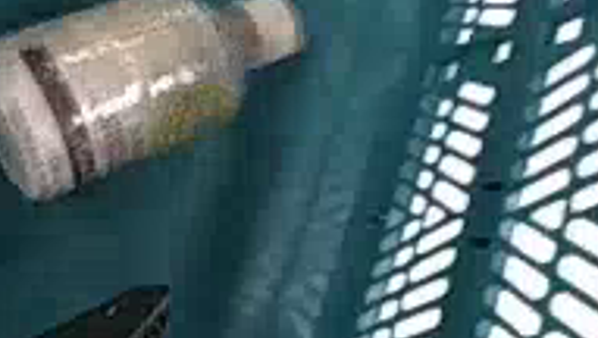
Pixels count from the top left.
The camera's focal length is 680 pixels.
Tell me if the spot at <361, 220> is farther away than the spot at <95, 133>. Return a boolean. True
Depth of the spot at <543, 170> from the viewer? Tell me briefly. About 26.3cm.
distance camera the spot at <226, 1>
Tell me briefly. Approximately 36.2cm.
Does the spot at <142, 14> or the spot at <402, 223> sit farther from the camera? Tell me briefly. The spot at <402, 223>, I'd say.
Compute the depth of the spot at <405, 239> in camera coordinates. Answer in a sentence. That's 34.9cm.
